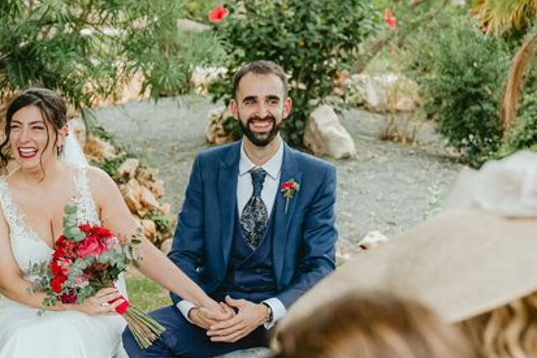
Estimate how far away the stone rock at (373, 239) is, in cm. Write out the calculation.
Edge pixels: (358, 249), (387, 236)
Real size ≈ 29.8 cm
Size in pixels = √((387 − 358)² + (249 − 236)²) = 32 px
Focal length ≈ 980 px
Depth = focal length × real size / size in pixels = 980 × 29.8 / 32 = 912.6 cm
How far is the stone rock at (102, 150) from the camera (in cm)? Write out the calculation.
Edge pixels: (83, 150), (116, 150)
Real size ≈ 32.6 cm
Size in pixels = 116 − 83 = 33 px
Depth = focal length × real size / size in pixels = 980 × 32.6 / 33 = 968.1 cm
